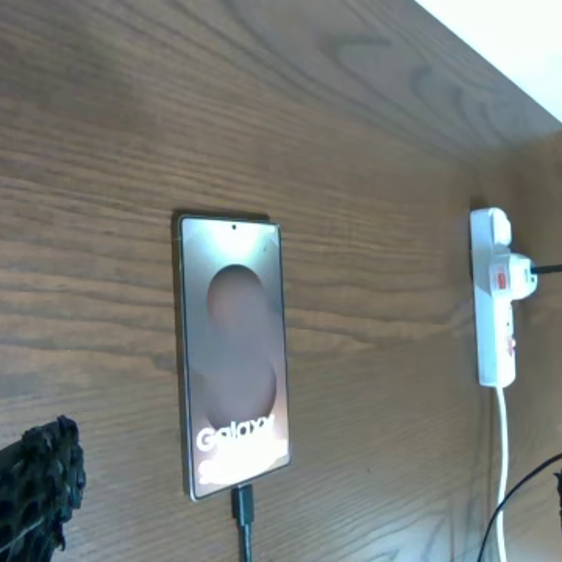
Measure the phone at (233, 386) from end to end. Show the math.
True size ≈ 15.9 cm
Edge pixels: (227, 219), (237, 482)
Apparent size = √((237 - 227)² + (482 - 219)²) = 263 px
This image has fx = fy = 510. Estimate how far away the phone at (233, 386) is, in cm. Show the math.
Depth = focal length × true size / apparent size = 510 × 15.9 / 263 = 30.8 cm
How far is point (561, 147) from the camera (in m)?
0.890
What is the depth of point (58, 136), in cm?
24.7
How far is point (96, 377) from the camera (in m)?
0.254
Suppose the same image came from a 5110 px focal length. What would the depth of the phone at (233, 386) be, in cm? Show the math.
Depth = focal length × true size / apparent size = 5110 × 15.9 / 263 = 308.9 cm
